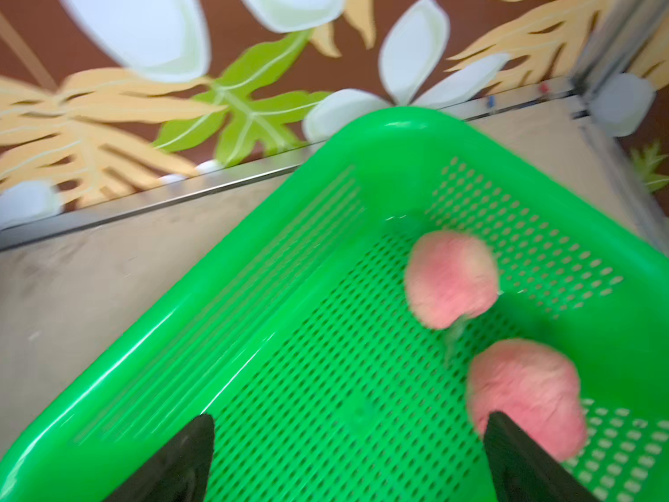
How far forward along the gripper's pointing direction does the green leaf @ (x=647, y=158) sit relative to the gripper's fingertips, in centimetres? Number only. 28.7
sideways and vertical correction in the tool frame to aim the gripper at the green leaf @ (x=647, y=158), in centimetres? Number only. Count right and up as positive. +33.2, +3.4
